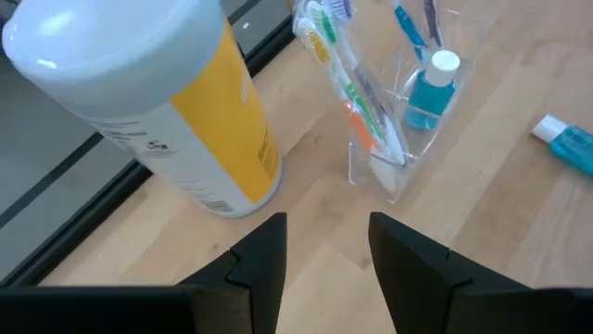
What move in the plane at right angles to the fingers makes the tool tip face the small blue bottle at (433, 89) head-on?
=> 10.8 centimeters to the right / 3.2 centimeters up
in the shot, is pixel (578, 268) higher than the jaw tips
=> no
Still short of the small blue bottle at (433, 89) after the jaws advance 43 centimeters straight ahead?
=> no
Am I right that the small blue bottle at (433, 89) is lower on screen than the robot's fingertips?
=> no
